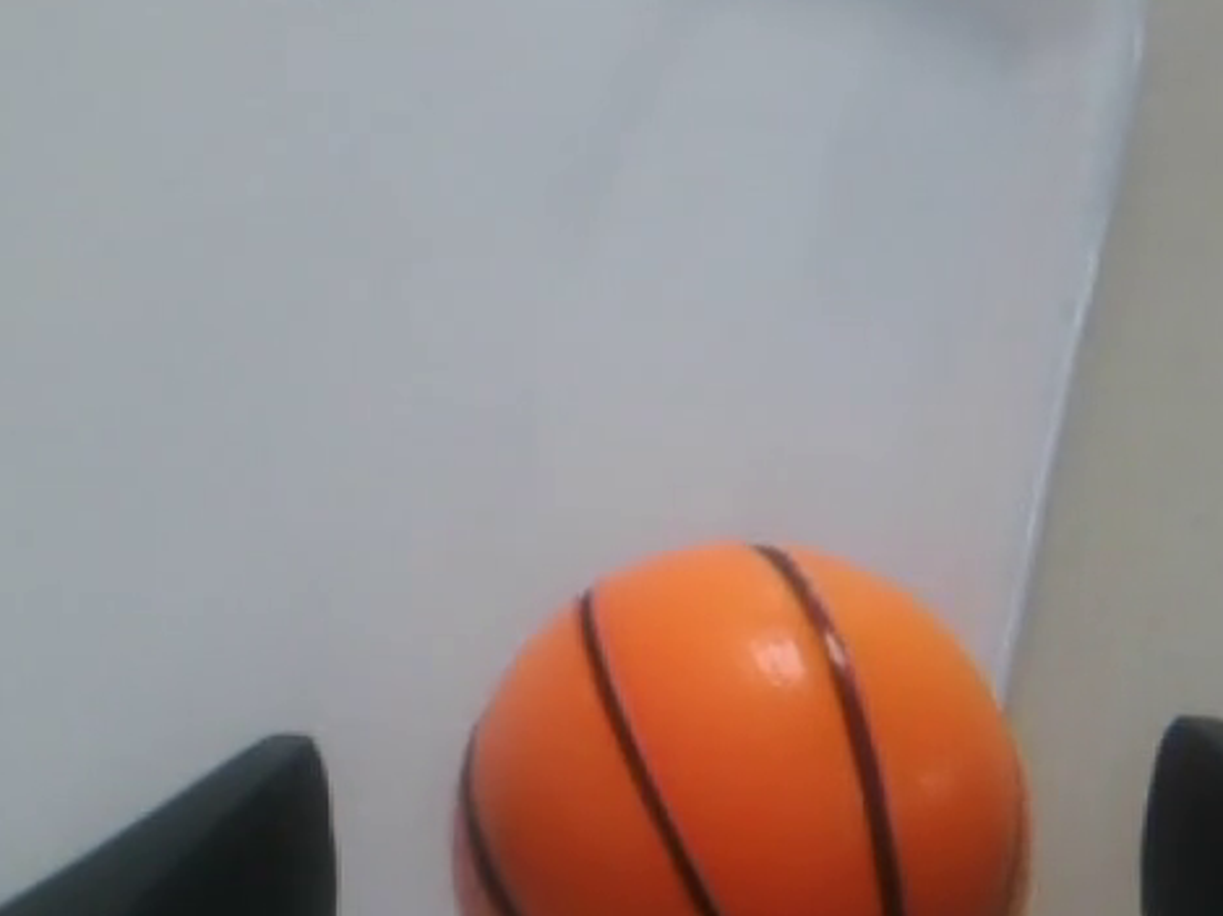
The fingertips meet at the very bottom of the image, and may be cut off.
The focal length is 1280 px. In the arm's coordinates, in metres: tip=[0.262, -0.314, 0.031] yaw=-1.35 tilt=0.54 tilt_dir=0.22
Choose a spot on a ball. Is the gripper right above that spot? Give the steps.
Ball: pixel (739, 841)
Where the gripper would land: (758, 877)
Gap right in the picture ≈ -0.002 m
Gap up in the picture ≈ 0.004 m
Picture right, in the arm's axes = (cos(yaw), sin(yaw)) = (cos(-1.35), sin(-1.35)) = (0.219, -0.976)
Picture up, in the arm's axes = (-sin(yaw), cos(yaw)) = (0.976, 0.219)
Move = gap right × picture right + gap up × picture up = -0.002 × (0.219, -0.976) + 0.004 × (0.976, 0.219) = (0.003, 0.003) m
New position = tip + move = (0.262, -0.314) + (0.003, 0.003) = (0.265, -0.311) m
Distance to move = √(0.003² + 0.003²) = 0.004 m
Lined up (within 0.02 m)? 0.004 < 0.02, so yes
